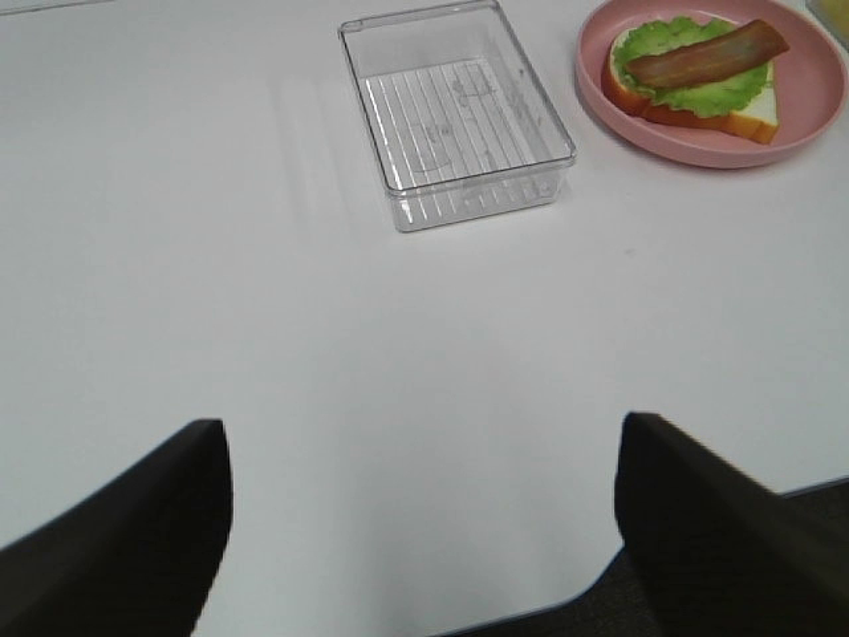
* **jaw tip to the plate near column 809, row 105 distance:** 43.9 cm.
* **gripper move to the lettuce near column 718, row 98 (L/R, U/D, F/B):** Right by 19.4 cm / up by 3.7 cm / forward by 33.3 cm.
